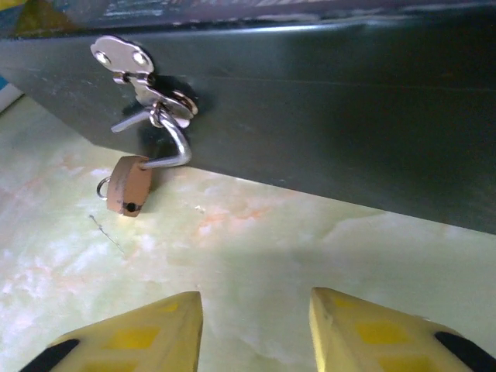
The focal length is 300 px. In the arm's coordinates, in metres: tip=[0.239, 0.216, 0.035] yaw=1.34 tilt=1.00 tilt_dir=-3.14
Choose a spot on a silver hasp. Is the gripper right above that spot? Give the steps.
Silver hasp: pixel (143, 81)
Going straight down, the gripper lands at: (280, 314)
Offset right in the picture: about -0.020 m
Offset up in the picture: about 0.062 m
Picture right, in the arm's axes = (cos(yaw), sin(yaw)) = (cos(1.34), sin(1.34)) = (0.229, 0.973)
Picture up, in the arm's axes = (-sin(yaw), cos(yaw)) = (-0.973, 0.229)
Move = offset right * picture right + offset up * picture up = -0.020 * (0.229, 0.973) + 0.062 * (-0.973, 0.229) = (-0.065, -0.005) m
Goal = tip + move = (0.239, 0.216) + (-0.065, -0.005) = (0.174, 0.211) m
Distance to move = sqrt((-0.065)^2 + (-0.005)^2) = 0.065 m
Lined up (within 0.02 m)? 0.065 >= 0.02, so no
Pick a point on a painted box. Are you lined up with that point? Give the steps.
Painted box: pixel (349, 116)
Going straight down, the gripper lands at: (280, 314)
Offset right in the picture: about 0.037 m
Offset up in the picture: about 0.039 m
Picture right, in the arm's axes = (cos(yaw), sin(yaw)) = (cos(1.34), sin(1.34)) = (0.229, 0.973)
Picture up, in the arm's axes = (-sin(yaw), cos(yaw)) = (-0.973, 0.229)
Move = offset right * picture right + offset up * picture up = 0.037 * (0.229, 0.973) + 0.039 * (-0.973, 0.229) = (-0.029, 0.045) m
Goal = tip + move = (0.239, 0.216) + (-0.029, 0.045) = (0.210, 0.261) m
Distance to move = sqrt((-0.029)^2 + 0.045^2) = 0.054 m
Lined up (within 0.02 m)? 0.054 >= 0.02, so no
